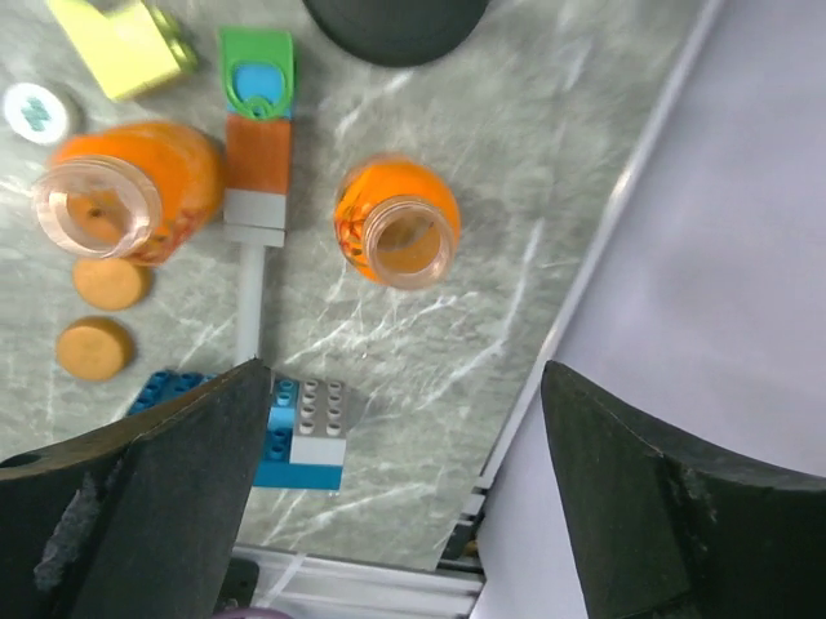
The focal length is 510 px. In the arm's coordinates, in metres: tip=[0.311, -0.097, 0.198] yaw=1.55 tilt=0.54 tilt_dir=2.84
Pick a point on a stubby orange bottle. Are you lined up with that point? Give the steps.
Stubby orange bottle: pixel (127, 192)
Where the gripper would land: (381, 279)
Offset right in the image ≈ -0.097 m
Offset up in the image ≈ 0.044 m
Image right, in the arm's axes = (cos(yaw), sin(yaw)) = (cos(1.55), sin(1.55)) = (0.021, 1.000)
Image up, in the arm's axes = (-sin(yaw), cos(yaw)) = (-1.000, 0.021)
Move = offset right × image right + offset up × image up = -0.097 × (0.021, 1.000) + 0.044 × (-1.000, 0.021) = (-0.046, -0.096) m
Goal = tip + move = (0.311, -0.097) + (-0.046, -0.096) = (0.265, -0.193) m
Length of the move = √((-0.046)² + (-0.096)²) = 0.106 m
Lined up (within 0.02 m)? 0.106 ≥ 0.02, so no
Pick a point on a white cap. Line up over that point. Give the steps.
White cap: pixel (41, 115)
Where the gripper would land: (381, 279)
Offset right in the image ≈ -0.169 m
Offset up in the image ≈ 0.073 m
Image right, in the arm's axes = (cos(yaw), sin(yaw)) = (cos(1.55), sin(1.55)) = (0.021, 1.000)
Image up, in the arm's axes = (-sin(yaw), cos(yaw)) = (-1.000, 0.021)
Move = offset right × image right + offset up × image up = -0.169 × (0.021, 1.000) + 0.073 × (-1.000, 0.021) = (-0.077, -0.167) m
Goal = tip + move = (0.311, -0.097) + (-0.077, -0.167) = (0.234, -0.264) m
Length of the move = √((-0.077)² + (-0.167)²) = 0.184 m
Lined up to begin with (within 0.02 m)? 0.184 ≥ 0.02, so no
